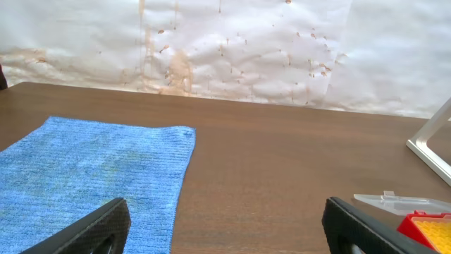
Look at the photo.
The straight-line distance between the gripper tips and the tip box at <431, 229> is 279 mm.
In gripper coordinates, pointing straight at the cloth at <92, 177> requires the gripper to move down.
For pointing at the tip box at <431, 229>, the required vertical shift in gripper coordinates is down.
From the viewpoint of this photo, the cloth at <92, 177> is 335 mm away.
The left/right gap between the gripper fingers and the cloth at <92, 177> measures 201 mm to the left.
